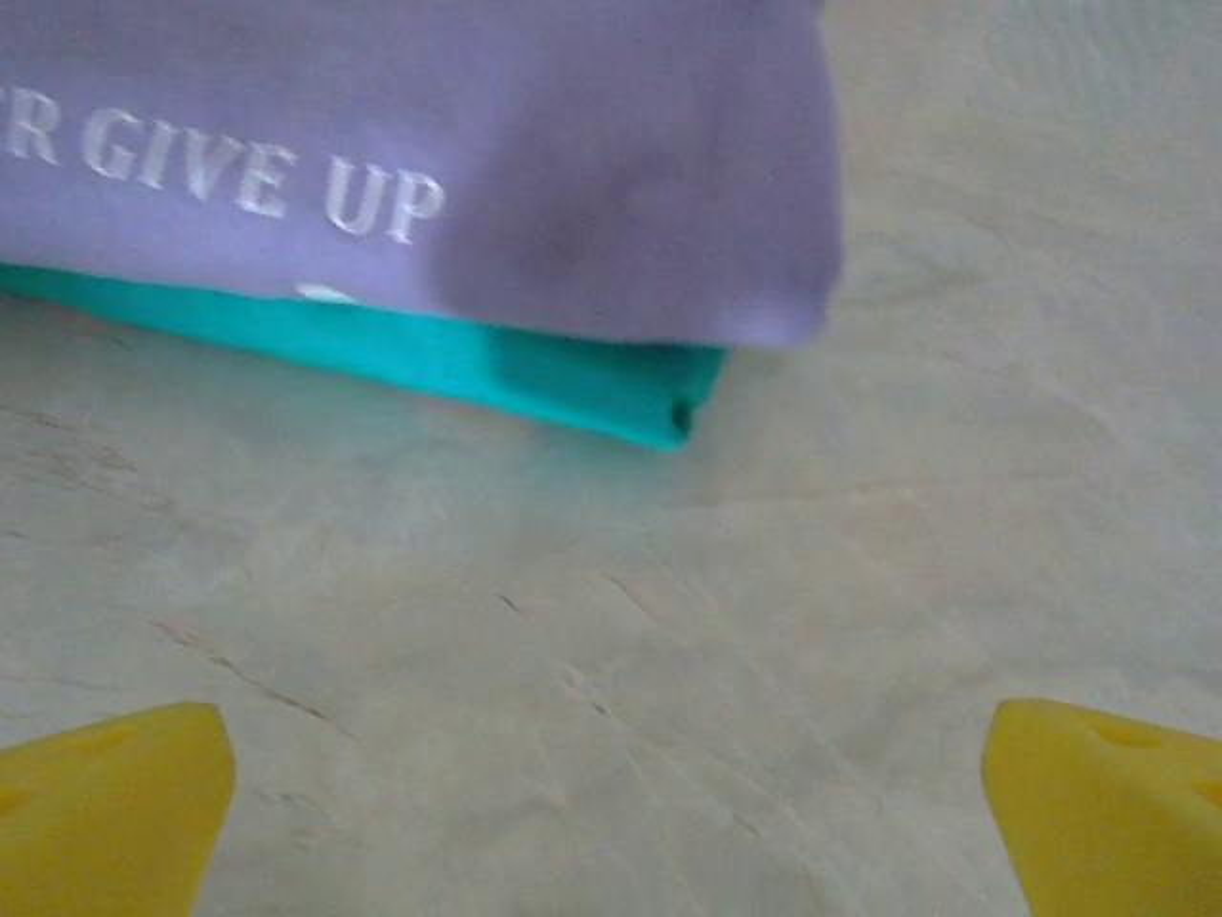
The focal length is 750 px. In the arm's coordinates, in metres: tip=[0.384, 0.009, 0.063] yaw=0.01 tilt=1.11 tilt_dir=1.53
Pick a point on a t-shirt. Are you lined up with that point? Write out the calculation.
T-shirt: pixel (573, 153)
Where the gripper would land, going straight down: (581, 823)
Error right in the image ≈ -0.007 m
Error up in the image ≈ 0.098 m
Image right, in the arm's axes = (cos(yaw), sin(yaw)) = (cos(0.01), sin(0.01)) = (1.000, 0.010)
Image up, in the arm's axes = (-sin(yaw), cos(yaw)) = (-0.010, 1.000)
Move = error right × image right + error up × image up = -0.007 × (1.000, 0.010) + 0.098 × (-0.010, 1.000) = (-0.008, 0.098) m
New position = tip + move = (0.384, 0.009) + (-0.008, 0.098) = (0.376, 0.107) m
Length of the move = √((-0.008)² + 0.098²) = 0.098 m
Lined up (within 0.02 m)? 0.098 ≥ 0.02, so no
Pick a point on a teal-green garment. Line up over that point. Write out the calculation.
Teal-green garment: pixel (554, 373)
Where the gripper would land, going straight down: (581, 823)
Error right in the image ≈ -0.008 m
Error up in the image ≈ 0.079 m
Image right, in the arm's axes = (cos(yaw), sin(yaw)) = (cos(0.01), sin(0.01)) = (1.000, 0.010)
Image up, in the arm's axes = (-sin(yaw), cos(yaw)) = (-0.010, 1.000)
Move = error right × image right + error up × image up = -0.008 × (1.000, 0.010) + 0.079 × (-0.010, 1.000) = (-0.009, 0.079) m
New position = tip + move = (0.384, 0.009) + (-0.009, 0.079) = (0.375, 0.088) m
Length of the move = √((-0.009)² + 0.079²) = 0.080 m
Lined up before the move (within 0.02 m)? 0.080 ≥ 0.02, so no
